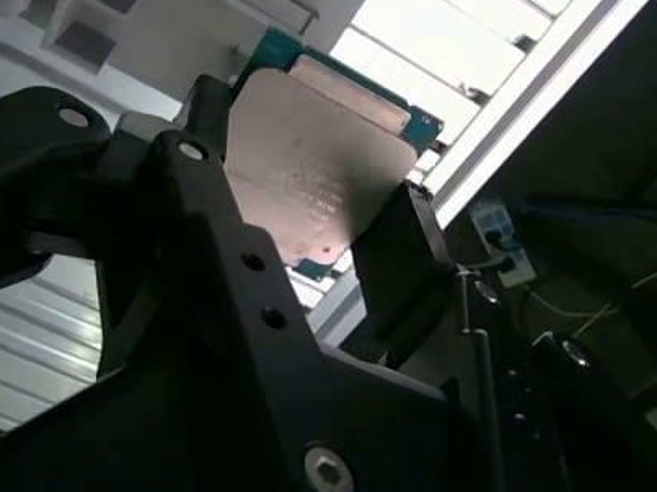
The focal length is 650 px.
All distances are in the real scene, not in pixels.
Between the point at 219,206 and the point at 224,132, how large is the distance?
0.102 ft

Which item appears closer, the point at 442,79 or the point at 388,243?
the point at 388,243

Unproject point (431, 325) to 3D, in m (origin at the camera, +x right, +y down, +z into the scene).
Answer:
(0.019, 0.014, 0.124)

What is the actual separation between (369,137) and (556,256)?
1456 mm

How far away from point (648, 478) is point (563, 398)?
0.053 feet

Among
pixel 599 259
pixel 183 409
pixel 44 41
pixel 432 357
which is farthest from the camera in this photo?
pixel 599 259

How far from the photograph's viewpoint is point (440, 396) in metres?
0.096

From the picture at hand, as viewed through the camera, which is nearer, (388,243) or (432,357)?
(432,357)

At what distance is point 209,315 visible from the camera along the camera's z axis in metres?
0.077

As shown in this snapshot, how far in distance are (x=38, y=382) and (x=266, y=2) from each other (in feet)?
1.209

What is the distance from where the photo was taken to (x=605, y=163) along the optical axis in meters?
1.369

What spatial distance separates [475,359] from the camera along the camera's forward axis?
0.326 feet

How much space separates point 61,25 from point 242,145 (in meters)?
0.224

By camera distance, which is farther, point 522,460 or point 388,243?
point 388,243

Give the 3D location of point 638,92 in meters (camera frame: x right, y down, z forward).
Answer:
(0.594, -0.299, 1.278)

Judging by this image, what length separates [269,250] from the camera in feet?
0.292

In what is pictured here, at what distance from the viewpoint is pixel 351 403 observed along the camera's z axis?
0.275 ft

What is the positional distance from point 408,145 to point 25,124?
3.20 inches

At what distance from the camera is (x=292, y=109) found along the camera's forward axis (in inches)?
5.30

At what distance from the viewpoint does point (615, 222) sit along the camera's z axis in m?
1.451

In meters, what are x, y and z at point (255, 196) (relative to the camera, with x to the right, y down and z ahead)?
(-0.017, -0.012, 0.147)

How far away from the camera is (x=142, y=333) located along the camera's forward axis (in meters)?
0.090

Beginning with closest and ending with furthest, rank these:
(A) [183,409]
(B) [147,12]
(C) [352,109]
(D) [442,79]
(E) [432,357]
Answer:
(A) [183,409], (E) [432,357], (C) [352,109], (B) [147,12], (D) [442,79]
